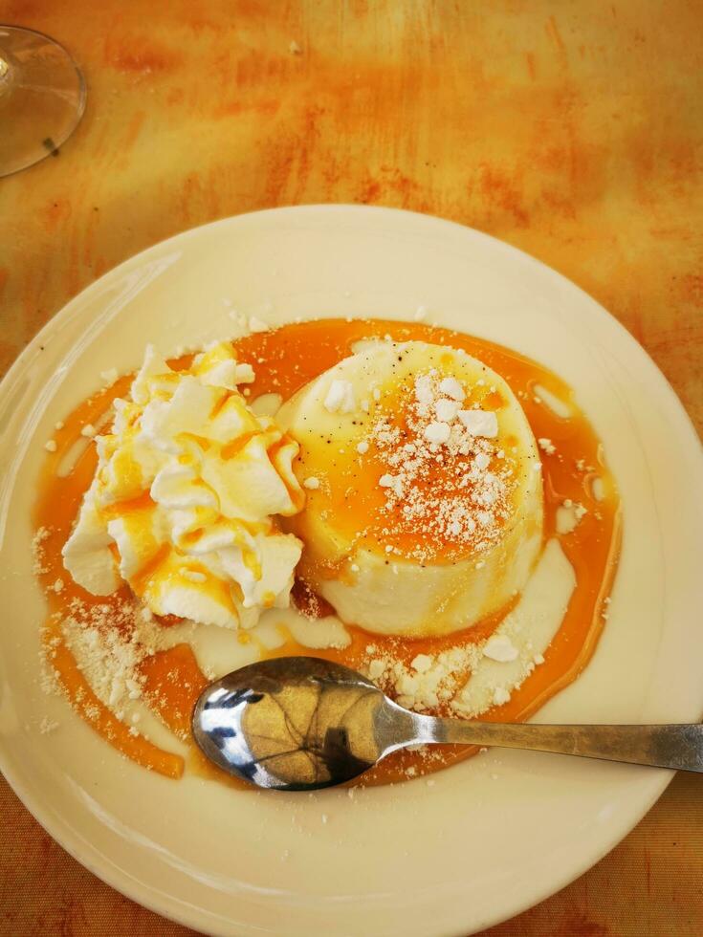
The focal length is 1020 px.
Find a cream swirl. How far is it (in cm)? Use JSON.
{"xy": [191, 498], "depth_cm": 27.1}
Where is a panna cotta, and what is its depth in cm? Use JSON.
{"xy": [414, 490], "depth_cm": 28.5}
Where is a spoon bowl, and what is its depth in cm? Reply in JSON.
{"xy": [297, 724], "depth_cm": 27.4}
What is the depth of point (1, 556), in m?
0.294
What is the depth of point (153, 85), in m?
0.402
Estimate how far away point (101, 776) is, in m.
0.271
